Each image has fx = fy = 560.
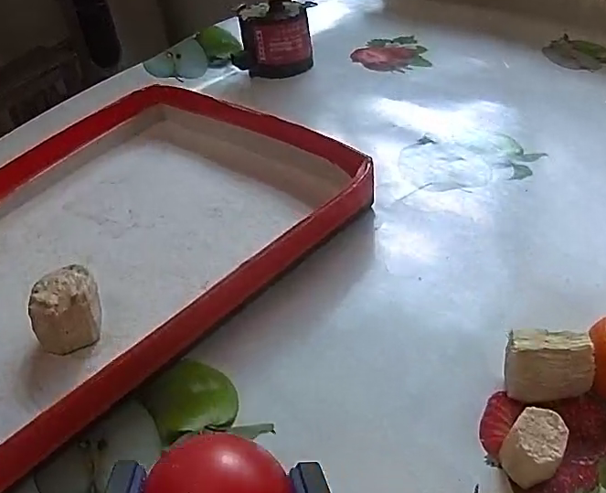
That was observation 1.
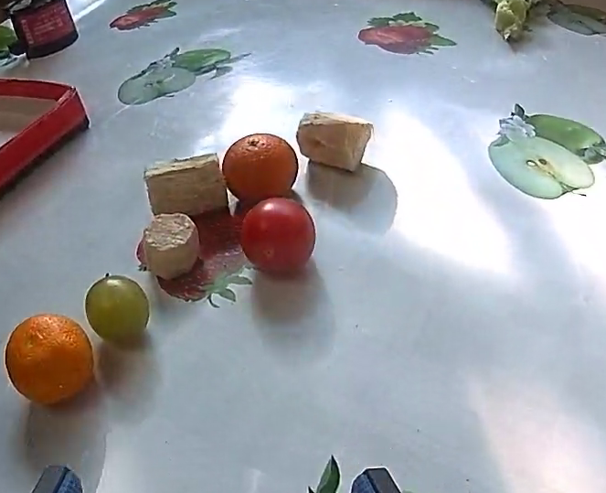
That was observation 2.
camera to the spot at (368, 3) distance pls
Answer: 19.0 in
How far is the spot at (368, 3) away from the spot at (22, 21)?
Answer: 12.8 in
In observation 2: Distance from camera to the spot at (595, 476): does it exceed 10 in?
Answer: No
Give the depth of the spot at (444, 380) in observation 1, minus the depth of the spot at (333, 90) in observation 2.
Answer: -5.2 in
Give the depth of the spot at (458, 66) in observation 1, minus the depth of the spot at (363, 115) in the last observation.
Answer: 5.1 in
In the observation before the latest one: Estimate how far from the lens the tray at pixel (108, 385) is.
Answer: 8.1 in
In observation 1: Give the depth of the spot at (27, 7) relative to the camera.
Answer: 71.6 in
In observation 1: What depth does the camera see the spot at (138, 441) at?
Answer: 8.4 in
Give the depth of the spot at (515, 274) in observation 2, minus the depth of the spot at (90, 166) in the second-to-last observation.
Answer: -5.8 in
